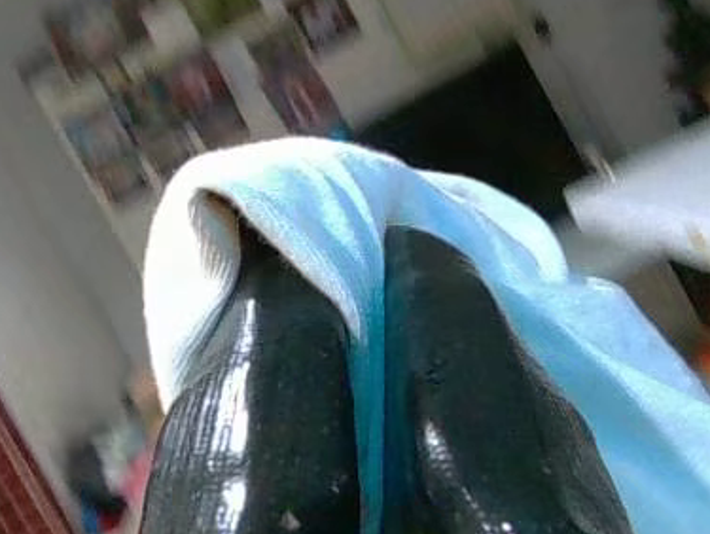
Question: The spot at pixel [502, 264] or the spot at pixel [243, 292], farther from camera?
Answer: the spot at pixel [502, 264]

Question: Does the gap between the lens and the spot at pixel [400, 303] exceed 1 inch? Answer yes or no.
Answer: yes

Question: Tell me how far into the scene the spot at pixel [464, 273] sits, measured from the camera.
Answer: about 3.1 inches

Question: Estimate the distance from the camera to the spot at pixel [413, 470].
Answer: about 2.6 inches

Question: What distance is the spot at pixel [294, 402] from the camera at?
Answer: about 2.5 inches

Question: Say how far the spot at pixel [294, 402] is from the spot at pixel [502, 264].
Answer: about 2.4 inches

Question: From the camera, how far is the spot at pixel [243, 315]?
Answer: about 2.8 inches

